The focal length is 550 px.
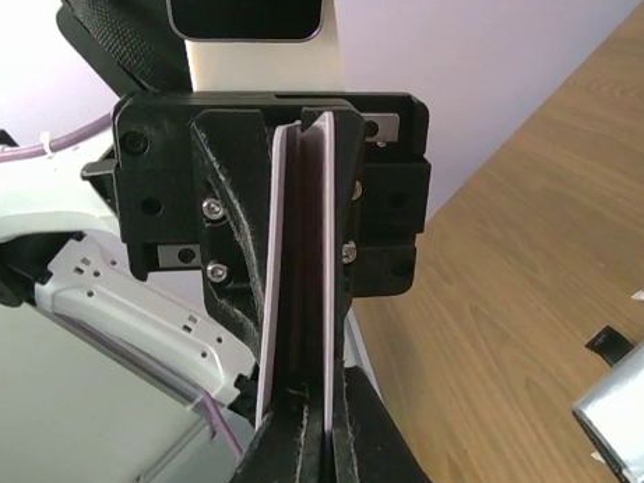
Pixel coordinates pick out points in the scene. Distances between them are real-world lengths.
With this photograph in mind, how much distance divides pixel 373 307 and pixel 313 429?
0.646 metres

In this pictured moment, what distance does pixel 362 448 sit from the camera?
0.216 feet

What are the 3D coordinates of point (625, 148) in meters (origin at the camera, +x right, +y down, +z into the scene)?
(0.296, -0.091, 0.524)

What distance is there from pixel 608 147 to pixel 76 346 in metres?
0.804

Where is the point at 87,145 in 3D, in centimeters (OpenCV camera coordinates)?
(-14.8, -6.0, 34.0)

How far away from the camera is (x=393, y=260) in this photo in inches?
7.29

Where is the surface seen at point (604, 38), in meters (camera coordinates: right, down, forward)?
(0.386, -0.277, 0.724)

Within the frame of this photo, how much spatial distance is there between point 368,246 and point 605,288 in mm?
336

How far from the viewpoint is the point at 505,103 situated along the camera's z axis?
743mm

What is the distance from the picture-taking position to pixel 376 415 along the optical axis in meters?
0.074

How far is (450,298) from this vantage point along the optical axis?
1.957 feet

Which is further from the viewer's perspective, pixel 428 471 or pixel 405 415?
pixel 405 415

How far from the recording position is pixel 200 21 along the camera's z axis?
146 mm

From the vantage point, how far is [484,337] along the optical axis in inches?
20.34

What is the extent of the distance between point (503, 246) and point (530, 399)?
0.193 meters

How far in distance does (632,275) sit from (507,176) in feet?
0.846

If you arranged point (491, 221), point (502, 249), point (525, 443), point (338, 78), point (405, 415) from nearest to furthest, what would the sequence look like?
point (338, 78) → point (525, 443) → point (405, 415) → point (502, 249) → point (491, 221)

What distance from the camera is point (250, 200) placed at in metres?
0.129

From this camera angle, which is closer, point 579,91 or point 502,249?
point 502,249

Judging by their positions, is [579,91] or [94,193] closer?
[94,193]

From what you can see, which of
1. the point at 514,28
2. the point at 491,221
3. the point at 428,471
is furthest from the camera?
the point at 514,28

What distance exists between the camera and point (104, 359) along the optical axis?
0.892m

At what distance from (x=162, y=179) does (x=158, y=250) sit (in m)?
0.030
